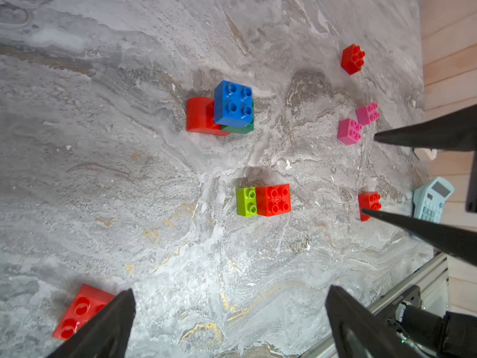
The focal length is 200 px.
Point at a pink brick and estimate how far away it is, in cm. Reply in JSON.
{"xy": [348, 131], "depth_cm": 32.8}
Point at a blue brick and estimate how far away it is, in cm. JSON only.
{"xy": [233, 95], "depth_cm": 17.9}
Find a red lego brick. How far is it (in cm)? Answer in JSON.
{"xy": [91, 299], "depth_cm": 15.9}
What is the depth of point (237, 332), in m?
0.241
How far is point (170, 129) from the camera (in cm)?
21.0
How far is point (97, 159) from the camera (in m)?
0.178
